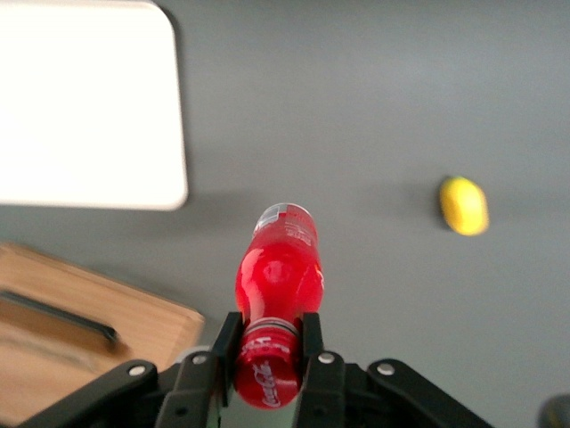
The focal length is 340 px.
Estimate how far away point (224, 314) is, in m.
0.592
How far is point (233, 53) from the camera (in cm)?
43.2
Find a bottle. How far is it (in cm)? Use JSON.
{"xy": [280, 284], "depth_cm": 16.4}
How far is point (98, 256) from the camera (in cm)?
54.5
